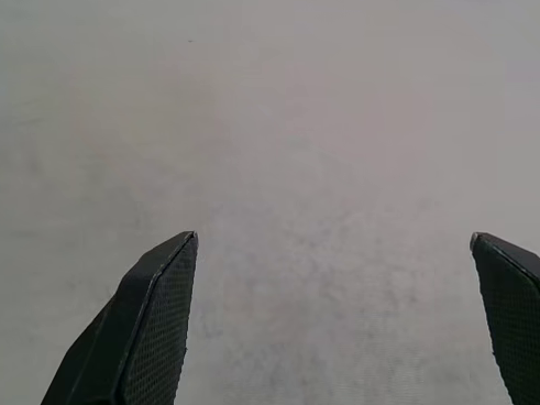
Can you tell if the spot at pixel <538, 360> is closer to the camera than the spot at pixel <384, 231>? (Y/N)
Y

Find the real distance, not the image one, between the spot at pixel <342, 403> and the spot at pixel <527, 283>. Use cm. Roughly is fine. Use a full sentence.
The Euclidean distance from the spot at pixel <342, 403> to the spot at pixel <527, 283> measures 9cm.

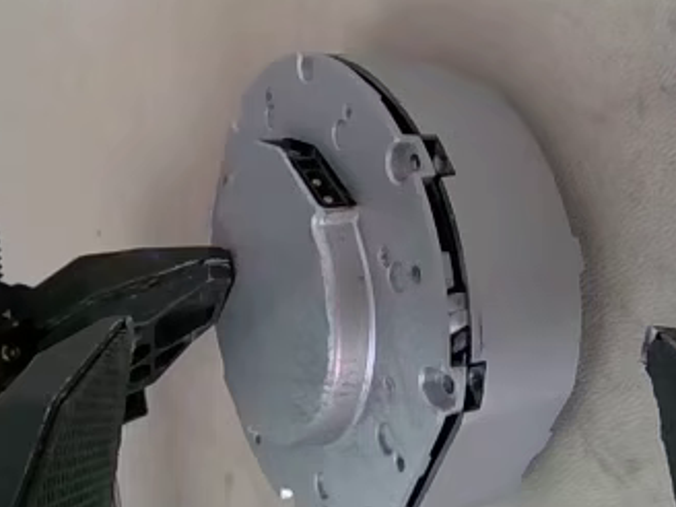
Can you tell if the spot at pixel <479, 7> is closer to the camera than the spot at pixel <349, 27>? (Y/N)
Y

Find the real distance, not the image one, between the spot at pixel <365, 452> and the spot at pixel <526, 446>. Use cm. Roughly is fine. Use a full sentence.
The Euclidean distance from the spot at pixel <365, 452> to the spot at pixel <526, 446> measures 3cm.

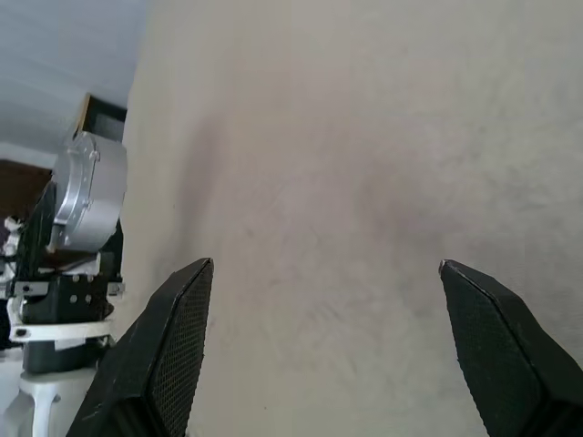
Can you tell if the spot at pixel <345, 267> is closer to the camera than the spot at pixel <477, 349>? (Y/N)
N

Find the real distance, not the image one, between the spot at pixel <477, 349> and the spot at pixel <391, 396>. Use cm. Roughly is fine. Use a full sentence.
The Euclidean distance from the spot at pixel <477, 349> to the spot at pixel <391, 396> measures 6cm.

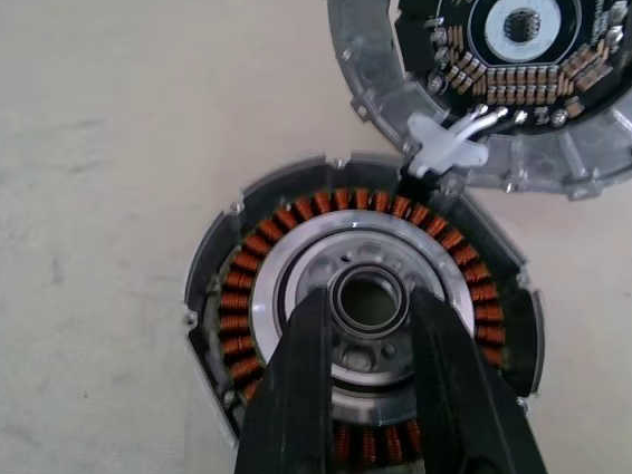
Can you tell if the spot at pixel <116, 263> is closer to the camera than the spot at pixel <565, 170>? (Y/N)
N

Find the real distance, not the image one, between the spot at pixel <83, 276> and the spot at pixel <565, 170>. Use cm. Roughly is fine. Use a full sentence.
The Euclidean distance from the spot at pixel <83, 276> to the spot at pixel <565, 170> measures 14cm.

